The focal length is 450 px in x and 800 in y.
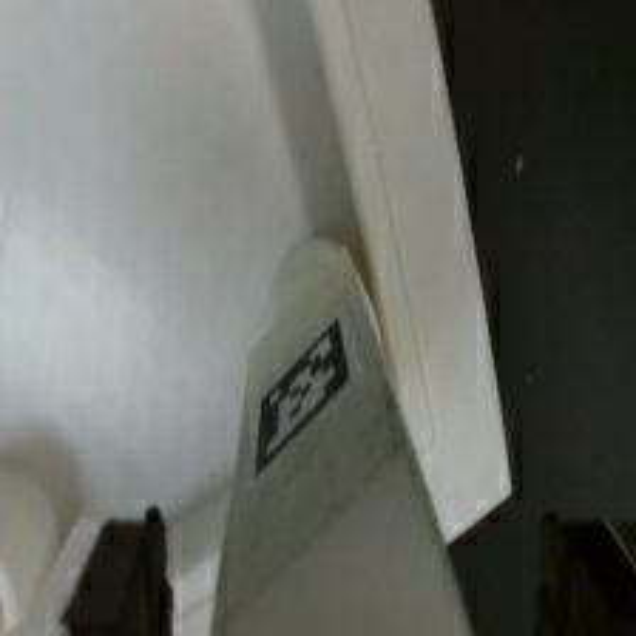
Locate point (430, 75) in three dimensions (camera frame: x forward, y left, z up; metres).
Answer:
(0.119, -0.028, 0.035)

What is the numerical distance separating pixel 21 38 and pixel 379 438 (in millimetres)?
130

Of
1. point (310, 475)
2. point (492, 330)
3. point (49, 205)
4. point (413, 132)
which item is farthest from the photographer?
point (492, 330)

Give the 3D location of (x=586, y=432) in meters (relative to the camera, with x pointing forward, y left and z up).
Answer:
(0.172, -0.100, -0.026)

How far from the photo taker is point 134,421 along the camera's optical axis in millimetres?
155

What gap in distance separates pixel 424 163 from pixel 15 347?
13.5cm

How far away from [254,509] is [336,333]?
32mm

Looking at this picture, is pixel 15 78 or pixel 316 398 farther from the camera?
pixel 15 78

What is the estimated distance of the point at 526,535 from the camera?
17.7 centimetres

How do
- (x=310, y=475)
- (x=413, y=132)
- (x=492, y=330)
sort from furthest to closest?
(x=492, y=330) → (x=413, y=132) → (x=310, y=475)

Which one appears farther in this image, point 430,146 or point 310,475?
point 430,146

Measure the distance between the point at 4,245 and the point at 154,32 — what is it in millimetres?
62

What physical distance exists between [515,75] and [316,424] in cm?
10.7

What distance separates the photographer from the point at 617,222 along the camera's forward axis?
0.159m

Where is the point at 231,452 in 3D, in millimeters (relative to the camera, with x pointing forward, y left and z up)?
(160, 33, -28)

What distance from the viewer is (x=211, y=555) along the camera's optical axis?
0.437 ft

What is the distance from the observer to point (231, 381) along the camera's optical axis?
15.6 centimetres

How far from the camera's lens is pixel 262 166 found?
5.73 inches

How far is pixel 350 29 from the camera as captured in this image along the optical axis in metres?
0.116

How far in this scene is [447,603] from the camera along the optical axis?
0.067 meters

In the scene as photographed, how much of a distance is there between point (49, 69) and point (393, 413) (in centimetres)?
12.4

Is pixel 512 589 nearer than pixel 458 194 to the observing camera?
No

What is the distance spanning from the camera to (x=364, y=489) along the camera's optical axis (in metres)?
0.065
